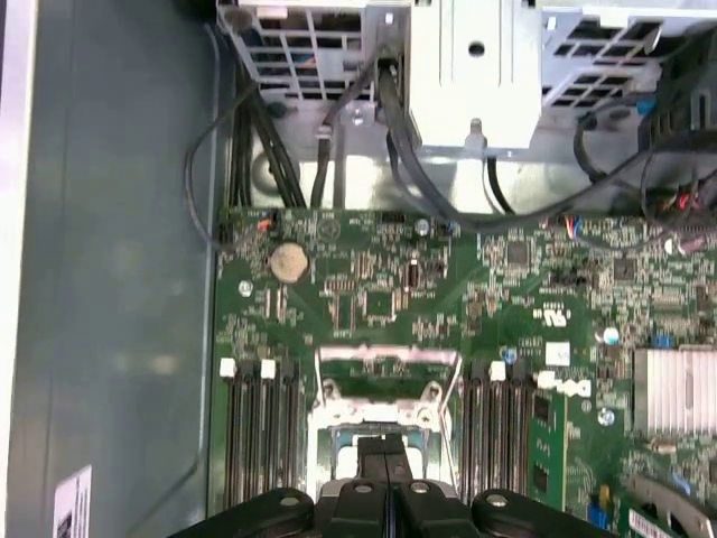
what's the real distance point (84, 216) to point (36, 201)
A rough figure will do.

25 mm

How far away does point (402, 47) sit from the point where this was shot? A rough figure will do.

180 mm

Camera distance of point (36, 201)? A rough figure will do.

97 mm

How far off is point (84, 216) from whoever took this picture? A rough figure will do.

122 mm

What's the 3D distance point (93, 76) to point (549, 437)? A rough figure will do.

231 mm

distance from point (496, 305) to point (583, 276)? A rough figure will do.

47 mm

Report the depth value at point (93, 76). A rough figure will do.

124 mm

i need the depth for point (549, 437)
A rough figure will do.

212 mm

